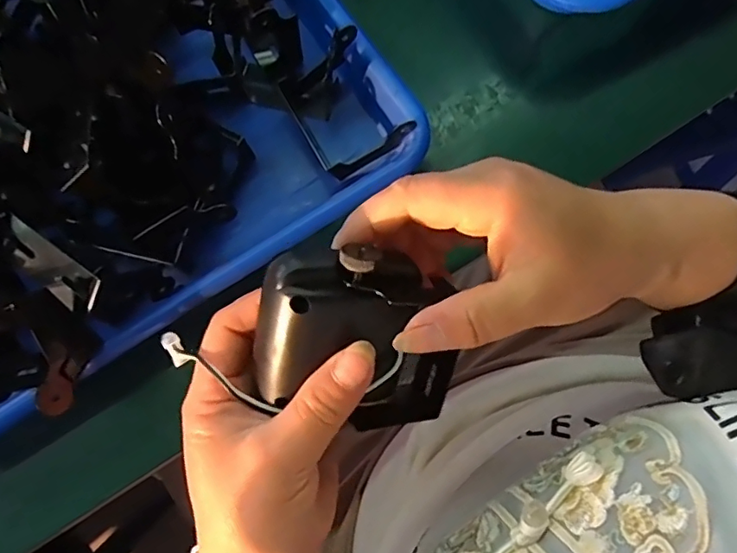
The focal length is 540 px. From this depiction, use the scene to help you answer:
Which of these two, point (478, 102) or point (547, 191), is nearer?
point (547, 191)

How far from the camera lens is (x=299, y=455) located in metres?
0.20

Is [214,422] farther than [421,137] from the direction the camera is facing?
No

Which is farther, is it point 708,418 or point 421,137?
point 421,137

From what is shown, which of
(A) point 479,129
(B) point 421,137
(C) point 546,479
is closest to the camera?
(C) point 546,479

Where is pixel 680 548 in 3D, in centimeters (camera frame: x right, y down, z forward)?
(10.5, 9.2, 18.1)

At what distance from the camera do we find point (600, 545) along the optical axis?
199 mm

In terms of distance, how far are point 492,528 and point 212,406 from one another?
0.13 meters

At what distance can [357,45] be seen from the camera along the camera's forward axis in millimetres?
306

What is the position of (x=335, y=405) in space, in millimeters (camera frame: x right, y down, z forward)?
(-12, 49, 203)

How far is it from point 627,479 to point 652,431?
2.7cm

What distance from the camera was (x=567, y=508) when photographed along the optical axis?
217 mm

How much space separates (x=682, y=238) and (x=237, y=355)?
0.628 ft

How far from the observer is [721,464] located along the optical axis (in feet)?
0.64

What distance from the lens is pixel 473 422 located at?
1.236 feet

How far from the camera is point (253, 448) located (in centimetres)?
20.1

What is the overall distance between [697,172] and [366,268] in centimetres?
76.3

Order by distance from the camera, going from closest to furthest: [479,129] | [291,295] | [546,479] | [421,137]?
[291,295], [546,479], [421,137], [479,129]

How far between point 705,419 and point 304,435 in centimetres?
15.6

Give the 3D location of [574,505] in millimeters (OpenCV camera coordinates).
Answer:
(83, 92, 216)

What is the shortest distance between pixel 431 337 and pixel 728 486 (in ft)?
0.38

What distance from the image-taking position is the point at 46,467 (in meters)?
0.65

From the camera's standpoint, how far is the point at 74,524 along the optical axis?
0.66 metres
